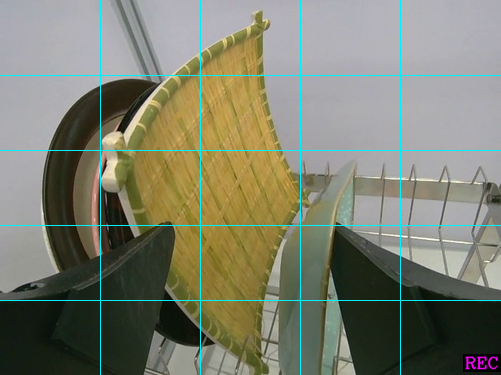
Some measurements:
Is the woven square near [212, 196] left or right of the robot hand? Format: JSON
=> {"value": "left"}
